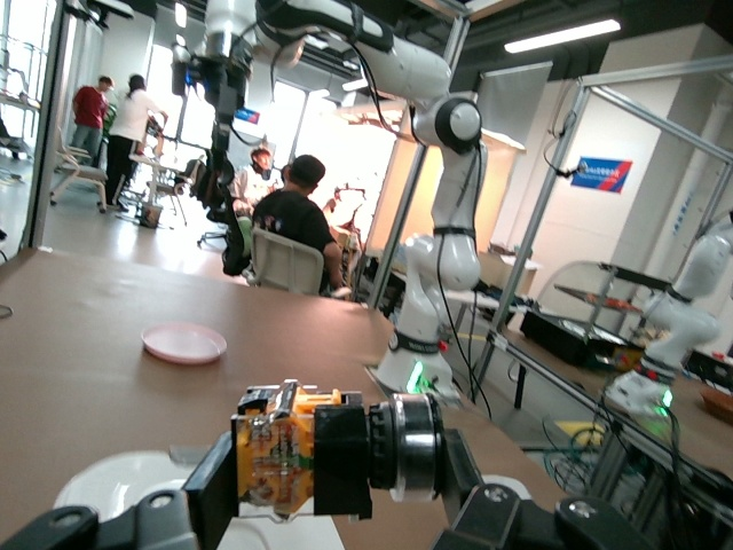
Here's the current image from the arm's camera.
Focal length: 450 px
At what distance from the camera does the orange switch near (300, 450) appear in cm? 13.8 cm.
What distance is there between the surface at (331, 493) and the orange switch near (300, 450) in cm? 1.7 cm.
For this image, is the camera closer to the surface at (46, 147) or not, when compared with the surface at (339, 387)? No.
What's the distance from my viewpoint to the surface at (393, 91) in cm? 91.3 cm.
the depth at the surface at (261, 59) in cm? 76.1 cm.
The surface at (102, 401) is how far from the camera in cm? 75.5 cm.
